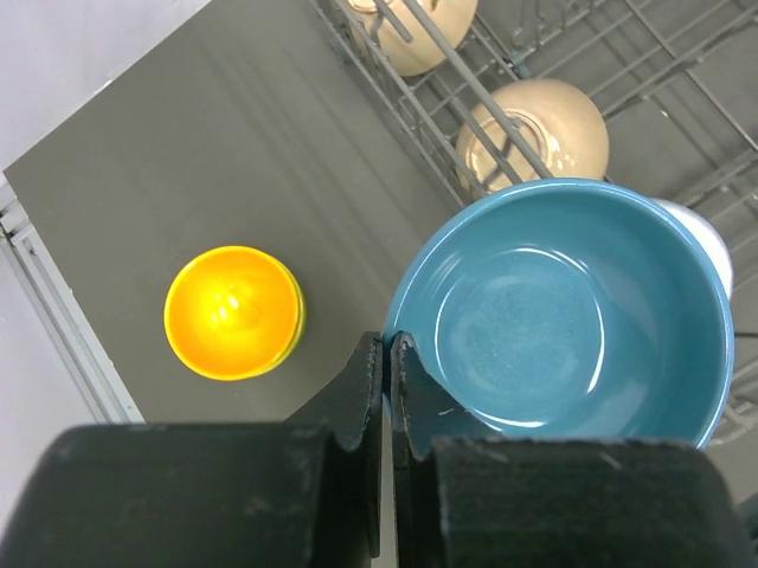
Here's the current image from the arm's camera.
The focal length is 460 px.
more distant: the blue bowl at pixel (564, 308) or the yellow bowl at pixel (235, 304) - the yellow bowl
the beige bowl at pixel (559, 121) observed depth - 31.6 centimeters
